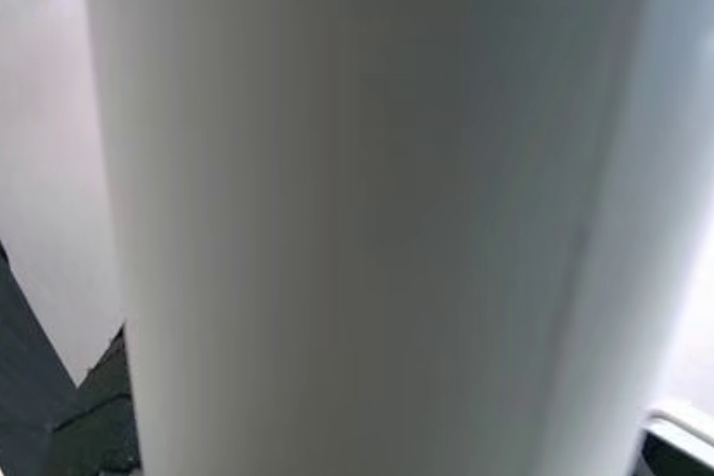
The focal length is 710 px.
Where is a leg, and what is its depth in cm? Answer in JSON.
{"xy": [388, 194], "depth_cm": 4.3}
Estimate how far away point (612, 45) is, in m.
0.040
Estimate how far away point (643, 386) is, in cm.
5.6
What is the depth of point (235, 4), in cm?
4.1
